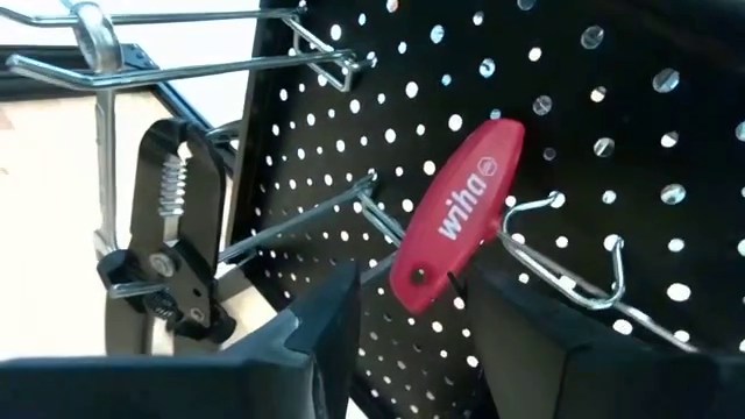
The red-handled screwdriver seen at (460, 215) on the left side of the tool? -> No.
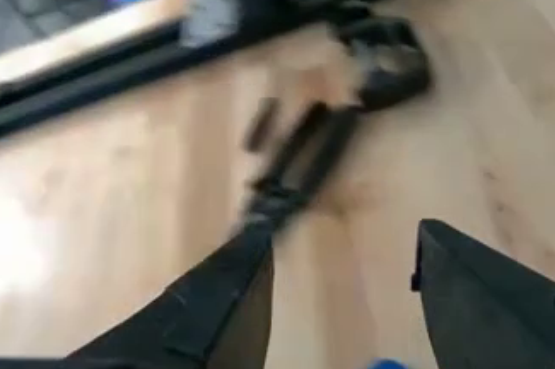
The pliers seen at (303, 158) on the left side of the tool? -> Yes.
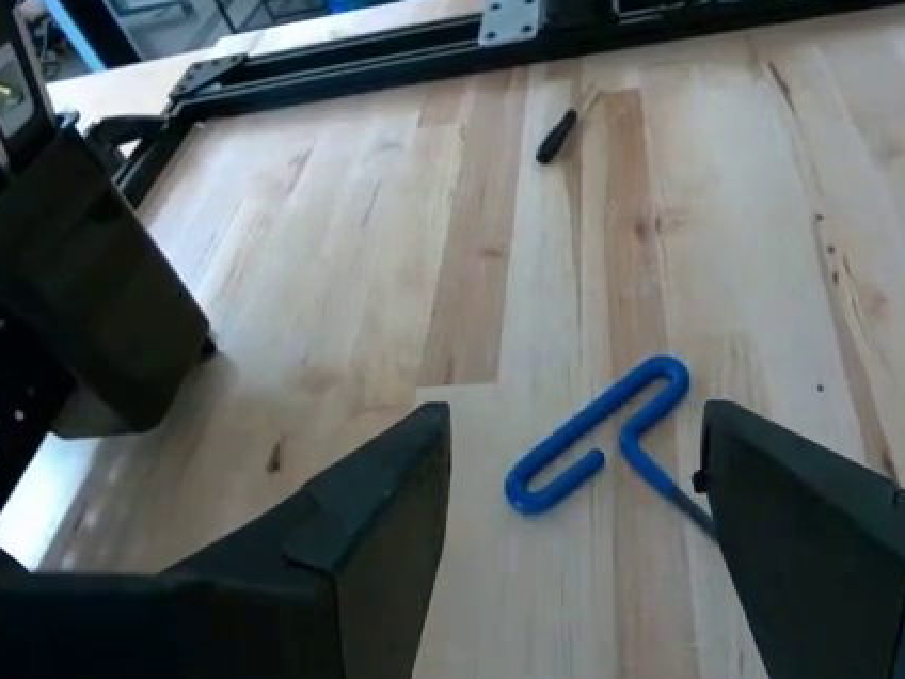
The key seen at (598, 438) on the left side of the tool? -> No.
